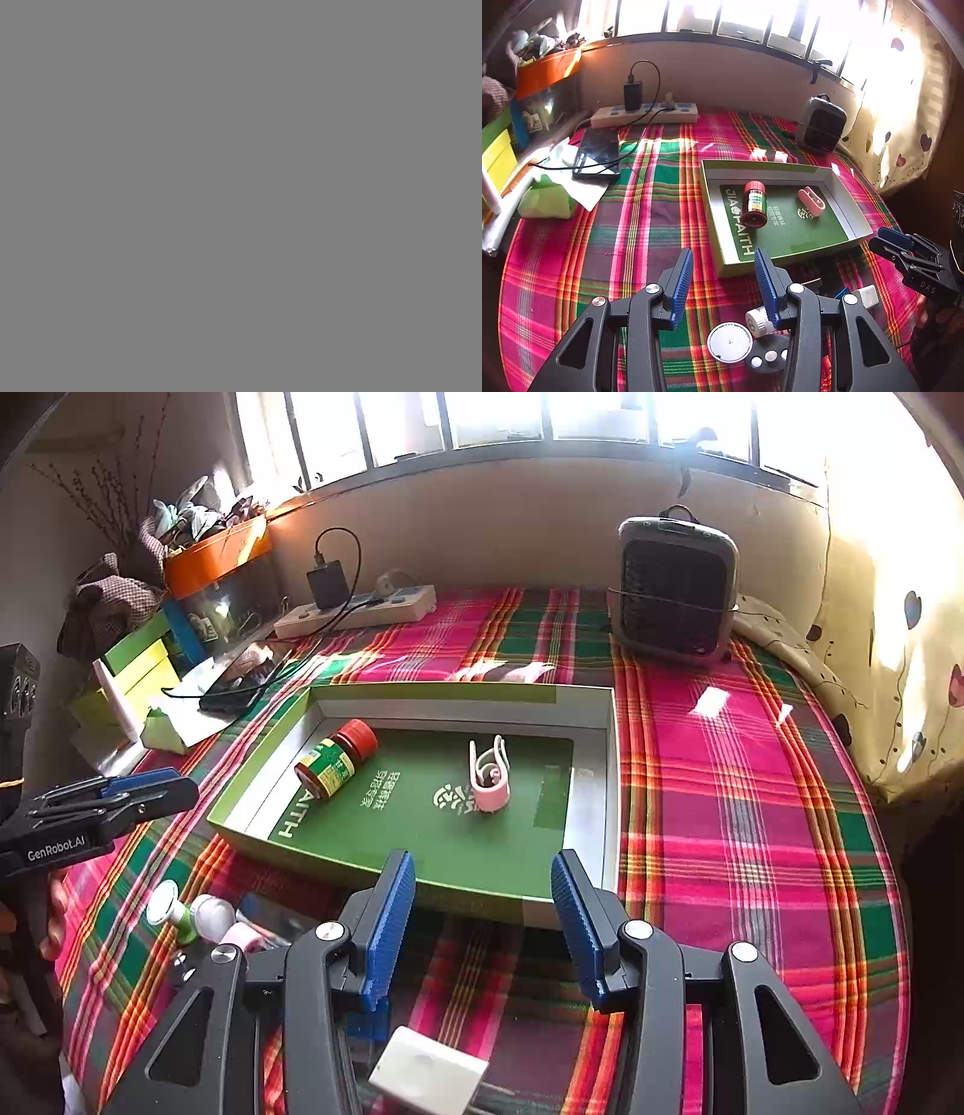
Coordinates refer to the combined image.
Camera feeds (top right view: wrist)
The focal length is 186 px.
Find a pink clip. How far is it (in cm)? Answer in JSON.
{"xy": [811, 203], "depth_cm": 25.5}
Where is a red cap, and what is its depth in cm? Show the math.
Location: (754, 186)
Opposite edges: (744, 187), (764, 186)
Size in the image = sqrt((764 - 744)^2 + (187 - 186)^2) = 20 px
Actual size ≈ 2.6 cm
Distance from the camera = focal length * actual size / size in the image = 186 * 2.6 / 20 = 24.2 cm
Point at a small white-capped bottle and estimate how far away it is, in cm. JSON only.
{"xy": [758, 321], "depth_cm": 13.0}
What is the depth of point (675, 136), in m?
0.338
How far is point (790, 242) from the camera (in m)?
0.219
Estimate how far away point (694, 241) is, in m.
0.200
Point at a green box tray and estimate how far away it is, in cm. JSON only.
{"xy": [762, 165], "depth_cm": 26.7}
